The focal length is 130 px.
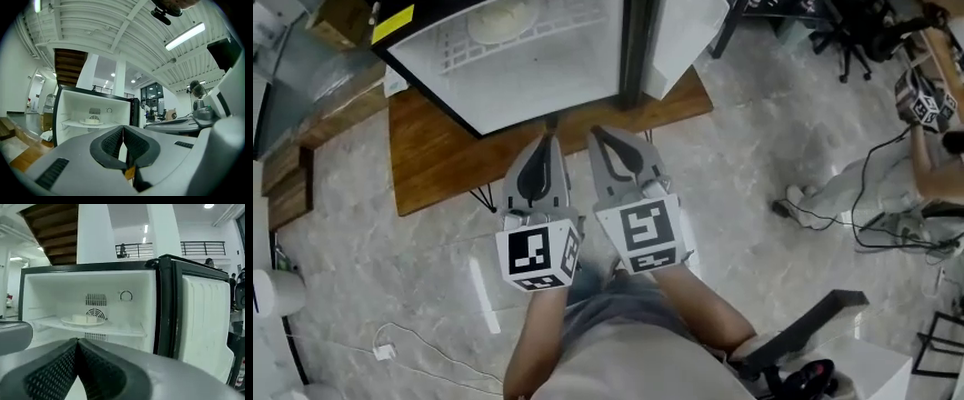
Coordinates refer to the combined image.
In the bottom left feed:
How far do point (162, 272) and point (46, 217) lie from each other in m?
3.496

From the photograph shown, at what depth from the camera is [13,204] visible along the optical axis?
158.7 centimetres

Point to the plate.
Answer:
(71, 321)

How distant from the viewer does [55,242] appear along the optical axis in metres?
2.994

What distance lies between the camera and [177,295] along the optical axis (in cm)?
37.9

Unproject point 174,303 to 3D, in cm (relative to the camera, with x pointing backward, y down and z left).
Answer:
(-38.0, 0.5, -14.8)

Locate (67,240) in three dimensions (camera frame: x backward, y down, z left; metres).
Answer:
(-2.969, -1.675, 1.414)

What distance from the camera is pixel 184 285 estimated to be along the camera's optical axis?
38.9 centimetres

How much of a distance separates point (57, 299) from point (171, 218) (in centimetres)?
163.9

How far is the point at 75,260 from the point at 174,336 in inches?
148.62

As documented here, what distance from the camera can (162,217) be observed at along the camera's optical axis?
1.447 metres

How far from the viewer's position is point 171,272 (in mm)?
382

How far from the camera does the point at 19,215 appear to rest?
202.8 cm

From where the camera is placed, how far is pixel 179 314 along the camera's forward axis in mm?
389
